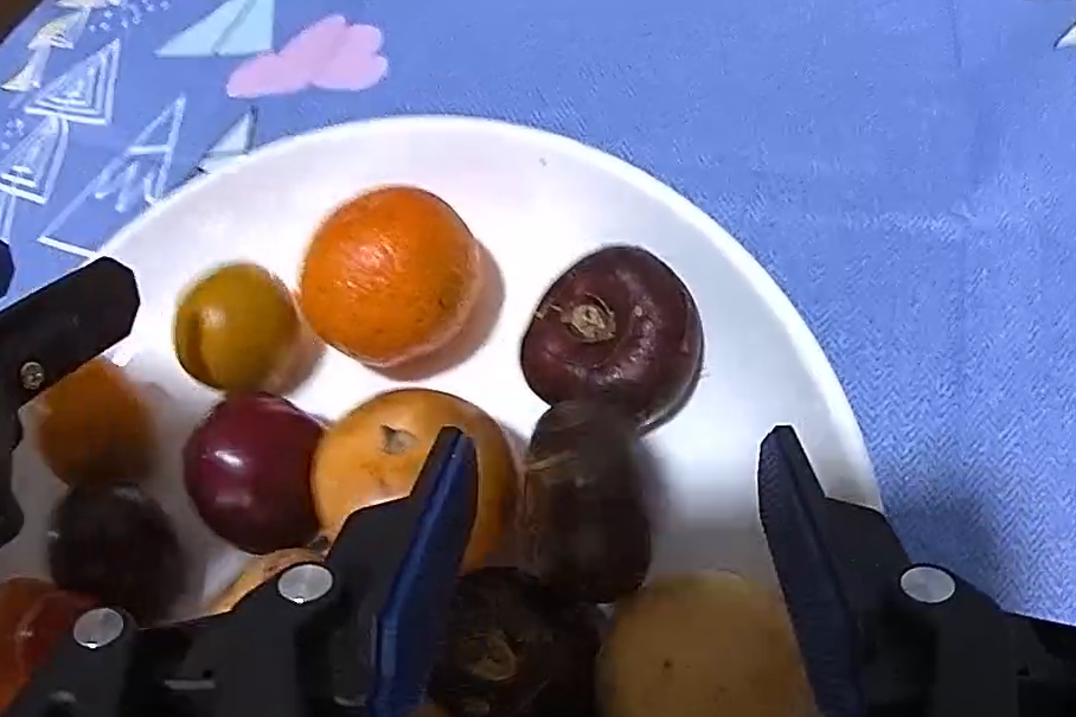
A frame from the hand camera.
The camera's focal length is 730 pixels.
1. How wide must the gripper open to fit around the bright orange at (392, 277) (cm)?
Something like 4.6 cm.
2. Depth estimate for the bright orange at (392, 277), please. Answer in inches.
Somewhere near 6.3 in.
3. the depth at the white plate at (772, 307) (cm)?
Looks like 15.2 cm.
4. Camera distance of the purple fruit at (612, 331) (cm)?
I'd say 16.1 cm.
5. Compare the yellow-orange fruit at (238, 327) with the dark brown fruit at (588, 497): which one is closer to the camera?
The dark brown fruit, I think.
